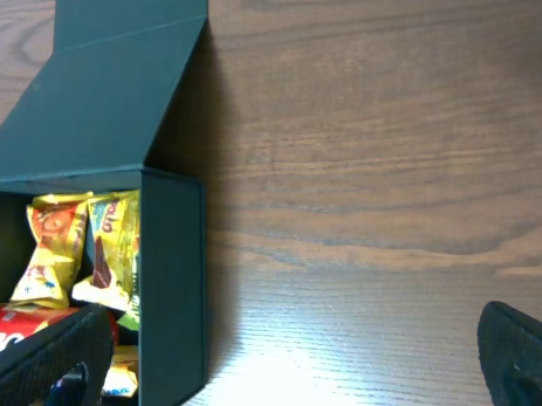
- A stop to keep the yellow Apollo packet at pixel x=56, y=212 from being dragged toward the gripper should go on which side of the yellow Apollo packet at pixel x=56, y=212, right or left, in the camera's view? Answer in JSON.
- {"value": "right"}
- With y measured downward from the top of the image, whose center has the lower y number, the yellow Apollo packet at pixel x=56, y=212 or the small red can at pixel x=9, y=323? Answer in JSON.
- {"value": "the yellow Apollo packet"}
- Which word, right or left, makes 'the yellow Apollo packet at pixel x=56, y=212 is not to the ___ of the gripper' false from the camera's view? Answer in JSON.
- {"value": "left"}
